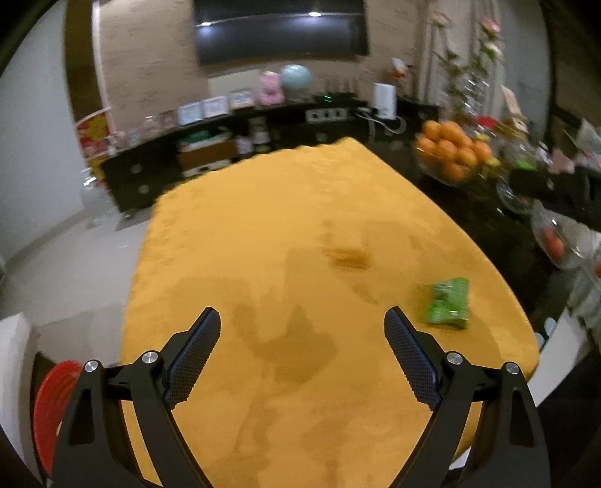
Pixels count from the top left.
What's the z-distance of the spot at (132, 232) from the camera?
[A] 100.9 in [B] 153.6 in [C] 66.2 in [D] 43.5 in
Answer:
D
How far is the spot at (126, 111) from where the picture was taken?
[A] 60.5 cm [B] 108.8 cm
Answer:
B
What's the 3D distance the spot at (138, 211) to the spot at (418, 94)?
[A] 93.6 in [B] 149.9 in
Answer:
A
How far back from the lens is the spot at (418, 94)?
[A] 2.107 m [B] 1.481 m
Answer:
B
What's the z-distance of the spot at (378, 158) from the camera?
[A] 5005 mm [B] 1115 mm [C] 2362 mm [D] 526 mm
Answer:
D
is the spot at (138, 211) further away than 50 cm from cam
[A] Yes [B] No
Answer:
A
